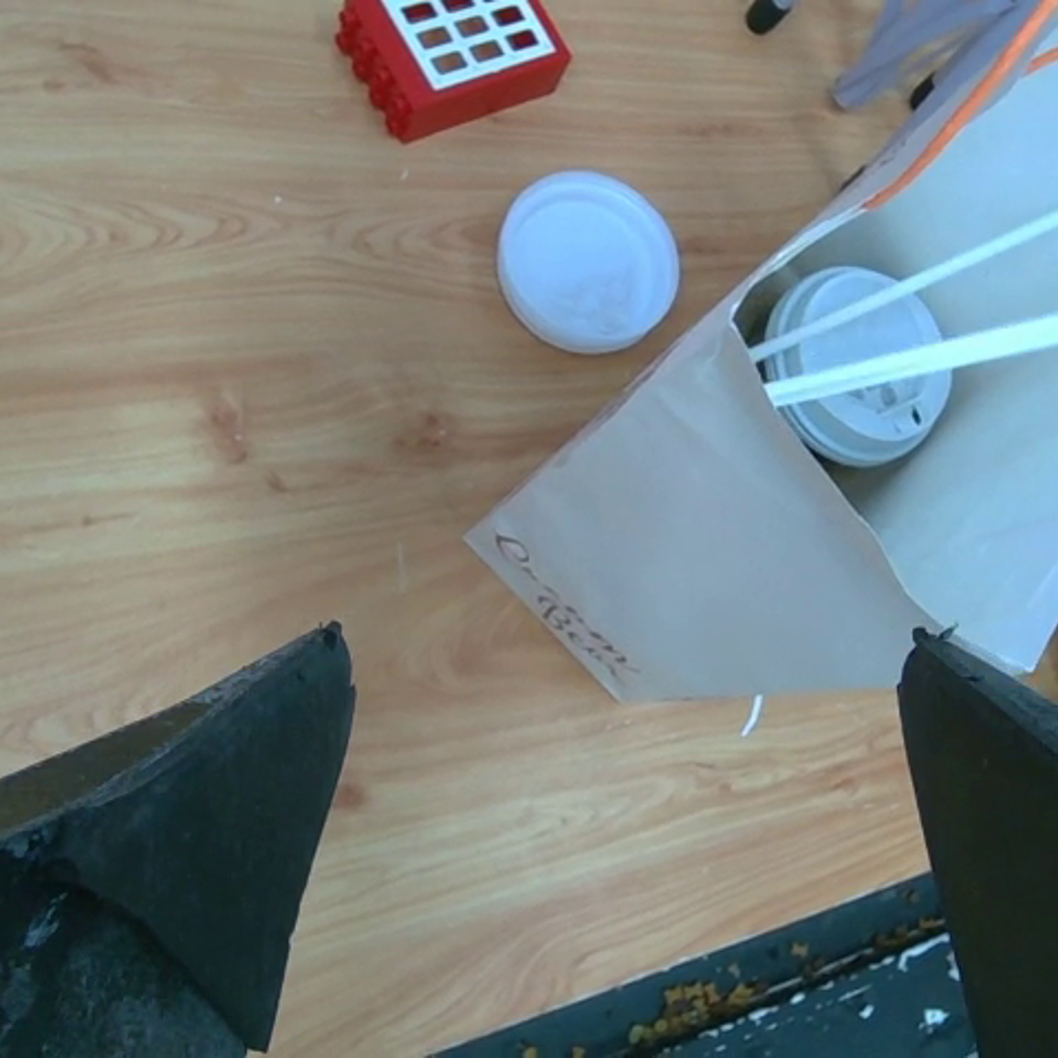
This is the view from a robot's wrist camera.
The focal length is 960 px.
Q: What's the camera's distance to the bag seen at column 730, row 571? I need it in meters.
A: 0.287 m, roughly.
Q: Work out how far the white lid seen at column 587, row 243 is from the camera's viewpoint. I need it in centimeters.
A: 48.5 cm from the camera.
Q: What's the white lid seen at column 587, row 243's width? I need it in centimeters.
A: About 9.3 cm.
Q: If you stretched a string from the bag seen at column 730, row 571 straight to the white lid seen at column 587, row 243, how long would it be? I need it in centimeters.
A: roughly 26.0 cm
